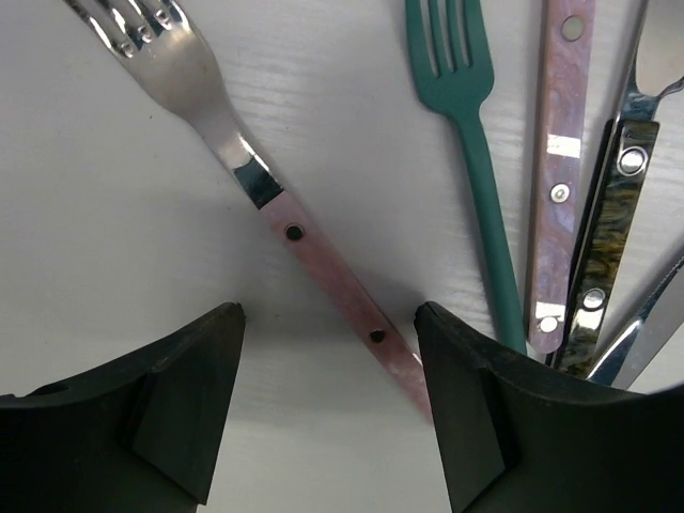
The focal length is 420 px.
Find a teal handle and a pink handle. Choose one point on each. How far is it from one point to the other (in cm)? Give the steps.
Teal handle: at (504, 299), depth ≈ 14.3 cm
Pink handle: at (291, 223), depth ≈ 13.6 cm
Offset in the image plane ≈ 7.7 cm
Depth offset = 14.3 - 13.6 = 0.7 cm
Straight-line distance = √(offset in the image plane² + depth offset²) = √(7.7² + 0.7²) = 7.7 cm
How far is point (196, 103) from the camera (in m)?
0.126
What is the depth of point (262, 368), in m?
0.159
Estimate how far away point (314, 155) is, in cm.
13.3
